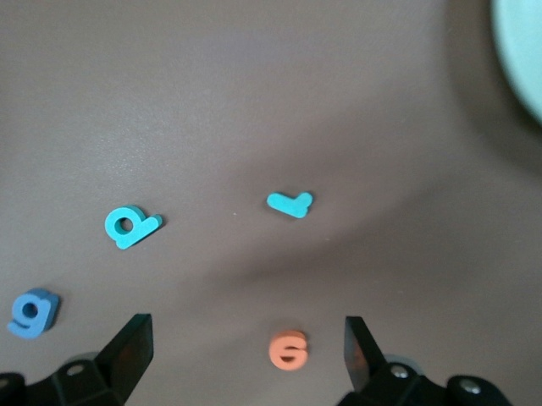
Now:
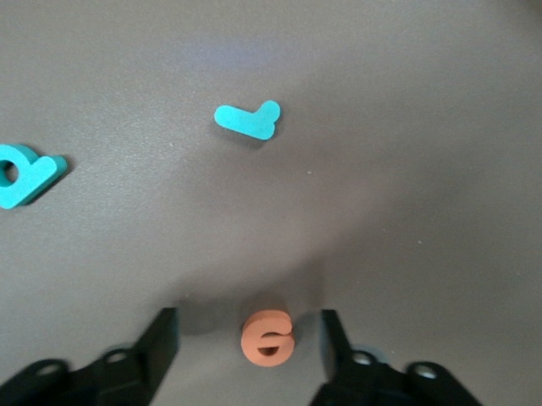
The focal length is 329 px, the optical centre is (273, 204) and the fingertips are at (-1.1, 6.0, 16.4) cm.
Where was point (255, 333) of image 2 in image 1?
[279, 346]
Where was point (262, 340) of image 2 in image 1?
[284, 351]
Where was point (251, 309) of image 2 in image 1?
[277, 329]
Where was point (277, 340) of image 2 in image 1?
[295, 352]
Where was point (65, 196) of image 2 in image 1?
[159, 242]
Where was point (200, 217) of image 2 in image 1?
[248, 264]
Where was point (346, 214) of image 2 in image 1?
[350, 268]
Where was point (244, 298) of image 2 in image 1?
[272, 320]
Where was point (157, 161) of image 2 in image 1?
[223, 224]
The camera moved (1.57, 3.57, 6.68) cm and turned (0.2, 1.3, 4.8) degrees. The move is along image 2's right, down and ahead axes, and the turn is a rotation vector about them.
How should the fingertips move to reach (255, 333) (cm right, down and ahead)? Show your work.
Match in image 1: (279, 346)
Lens distortion: small
Corrected for the turn = (279, 346) rotated by (-0.2, -1.3, -4.8) degrees = (283, 347)
Shift in x = 283 - 255 = 28 px
Pixels from centre = 283 - 273 = 10 px
Depth = (focal length · move right - pixels from centre · move ahead) / shift = (329 · 1.57 - 10 · 6.68) / 28 = (516.53 - 66.8) / 28 = 449.73 / 28 = 16.1 cm
Right of the camera = (x - centre x) · depth / focal length = (255 - 273) · 16.1 / 329 = -0.9 cm
Down from the camera = (y - centre y) · depth / focal length = (333 - 204) · 16.1 / 329 = 6.3 cm
Offset = (right, down, depth) - fingertips = (-0.9, 6.3, 16.1) - (-1.1, 6.0, 16.4) = (0.2, 0.3, -0.3) cm
If I closed now, would that point be between the fingertips? yes
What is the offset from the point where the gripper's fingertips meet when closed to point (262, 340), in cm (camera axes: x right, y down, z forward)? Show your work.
Match in image 1: (284, 351)
Lens distortion: small
Corrected for the turn = (284, 351) rotated by (-0.2, -1.3, -4.8) degrees = (289, 351)
Shift in x = 289 - 262 = 27 px
Pixels from centre = 289 - 273 = 16 px
Depth = (focal length · move right - pixels from centre · move ahead) / shift = (329 · 1.57 - 16 · 6.68) / 27 = (516.53 - 106.88) / 27 = 409.65 / 27 = 15.2 cm
Right of the camera = (x - centre x) · depth / focal length = (262 - 273) · 15.2 / 329 = -0.5 cm
Down from the camera = (y - centre y) · depth / focal length = (340 - 204) · 15.2 / 329 = 6.3 cm
Offset = (right, down, depth) - fingertips = (-0.5, 6.3, 15.2) - (-1.1, 6.0, 16.4) = (0.6, 0.3, -1.2) cm
If I closed now, would that point be between the fingertips? yes
